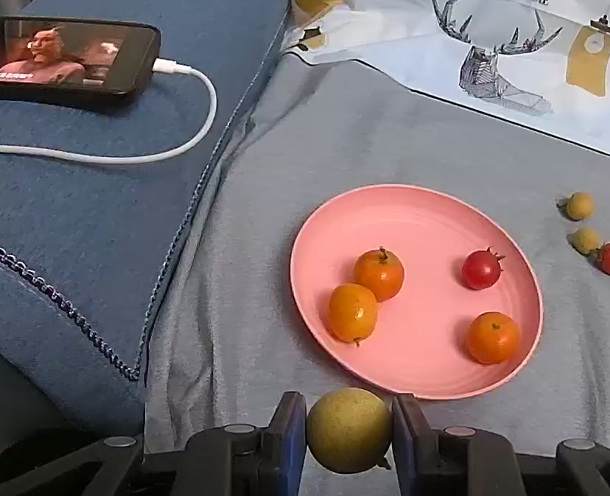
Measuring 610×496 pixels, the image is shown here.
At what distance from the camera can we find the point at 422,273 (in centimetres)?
43.1

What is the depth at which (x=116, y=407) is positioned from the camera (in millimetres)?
286

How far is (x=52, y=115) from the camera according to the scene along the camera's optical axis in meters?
0.280

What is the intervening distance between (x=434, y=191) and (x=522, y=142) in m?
0.184

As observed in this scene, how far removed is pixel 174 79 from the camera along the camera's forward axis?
1.115 ft

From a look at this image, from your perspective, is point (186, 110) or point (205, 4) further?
point (205, 4)

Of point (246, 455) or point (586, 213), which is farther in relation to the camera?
point (586, 213)

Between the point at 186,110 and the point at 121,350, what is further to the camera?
the point at 186,110

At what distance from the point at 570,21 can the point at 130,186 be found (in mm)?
625

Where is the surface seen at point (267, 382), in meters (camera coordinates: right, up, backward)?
(-0.026, -0.089, -0.360)

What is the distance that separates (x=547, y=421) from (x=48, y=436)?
33.7cm

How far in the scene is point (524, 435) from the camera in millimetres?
352

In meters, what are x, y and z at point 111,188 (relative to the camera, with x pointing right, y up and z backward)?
(-0.106, 0.033, -0.285)

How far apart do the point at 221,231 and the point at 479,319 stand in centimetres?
20.2

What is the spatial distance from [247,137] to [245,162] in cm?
4.5

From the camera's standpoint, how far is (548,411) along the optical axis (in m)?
0.366

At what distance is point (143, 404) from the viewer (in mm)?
311

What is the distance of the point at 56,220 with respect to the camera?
10.03 inches

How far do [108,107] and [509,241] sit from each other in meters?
0.328

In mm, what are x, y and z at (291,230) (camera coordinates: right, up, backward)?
(-11, 14, -436)

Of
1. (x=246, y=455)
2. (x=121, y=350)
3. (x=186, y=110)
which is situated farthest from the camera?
(x=186, y=110)

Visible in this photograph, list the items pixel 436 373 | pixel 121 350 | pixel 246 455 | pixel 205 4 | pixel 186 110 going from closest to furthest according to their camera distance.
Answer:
pixel 246 455
pixel 121 350
pixel 186 110
pixel 436 373
pixel 205 4

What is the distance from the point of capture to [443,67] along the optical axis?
0.639 meters
